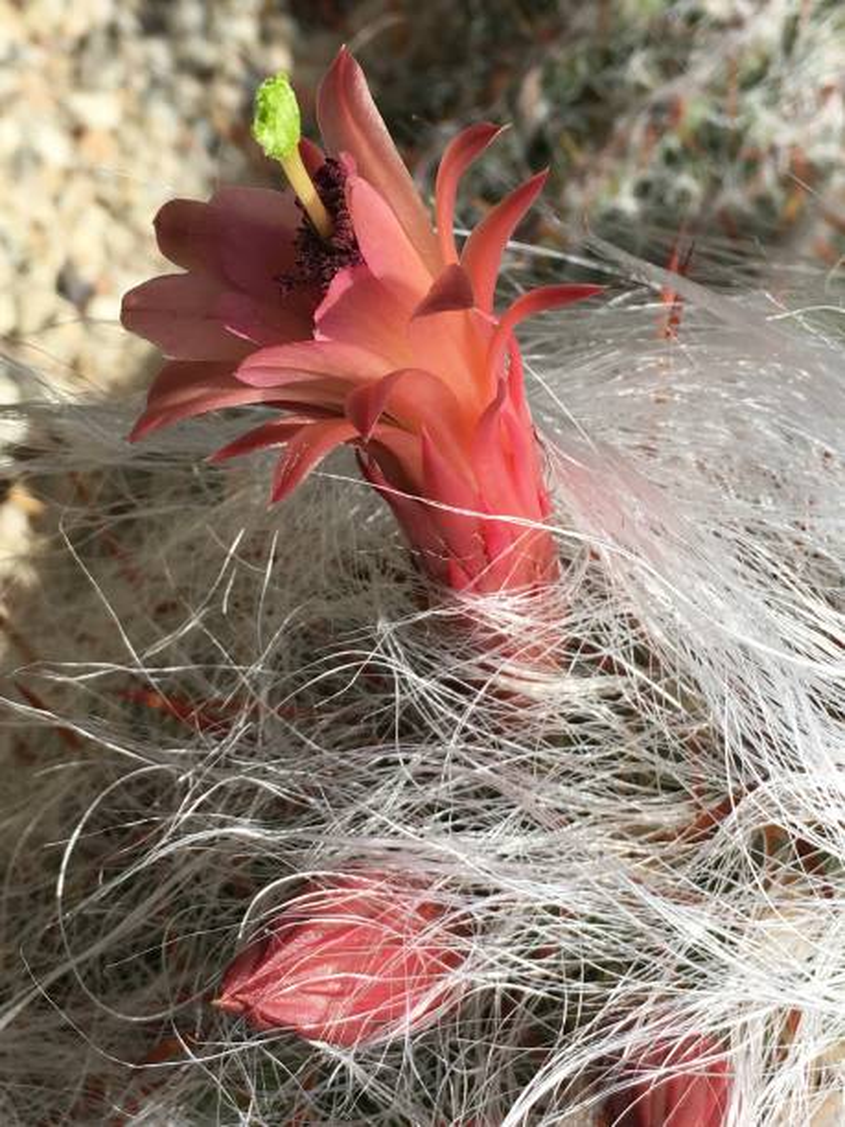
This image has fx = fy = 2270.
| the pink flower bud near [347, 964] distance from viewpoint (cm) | 21.6 |
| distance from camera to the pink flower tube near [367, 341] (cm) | 20.5 |
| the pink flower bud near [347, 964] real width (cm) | 1.6 |
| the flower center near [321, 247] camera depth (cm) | 20.6 |
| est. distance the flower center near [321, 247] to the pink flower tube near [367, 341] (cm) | 1.0 |
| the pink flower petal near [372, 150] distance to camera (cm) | 21.5 |
